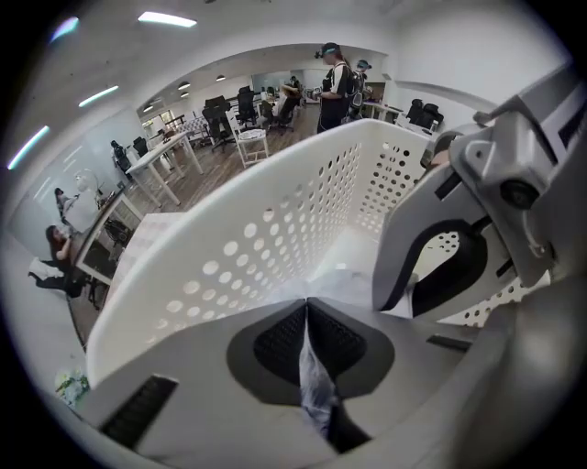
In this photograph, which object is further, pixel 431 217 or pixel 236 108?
pixel 236 108

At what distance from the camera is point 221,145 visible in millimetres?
2562

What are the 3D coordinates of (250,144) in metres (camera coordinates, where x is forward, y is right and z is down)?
(2.429, -1.080, -1.728)

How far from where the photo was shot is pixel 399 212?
6.4cm

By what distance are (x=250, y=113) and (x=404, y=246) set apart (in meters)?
4.520

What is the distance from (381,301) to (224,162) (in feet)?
9.259

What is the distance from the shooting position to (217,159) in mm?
2226

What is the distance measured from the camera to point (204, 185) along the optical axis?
5.761 ft

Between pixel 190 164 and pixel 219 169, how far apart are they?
1.044m

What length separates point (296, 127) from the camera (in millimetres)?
3128

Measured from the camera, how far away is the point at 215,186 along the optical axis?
172.5cm

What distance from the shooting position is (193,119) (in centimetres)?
221.1

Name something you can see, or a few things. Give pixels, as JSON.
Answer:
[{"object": "pale garment", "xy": [318, 397]}]

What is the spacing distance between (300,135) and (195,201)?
2.543m

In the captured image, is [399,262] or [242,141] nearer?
[399,262]

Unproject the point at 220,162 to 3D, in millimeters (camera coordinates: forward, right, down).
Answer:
(2139, -1520, -1219)

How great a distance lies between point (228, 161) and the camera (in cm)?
213.9

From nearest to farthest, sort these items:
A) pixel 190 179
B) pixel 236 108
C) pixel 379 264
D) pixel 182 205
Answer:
pixel 379 264 → pixel 182 205 → pixel 190 179 → pixel 236 108
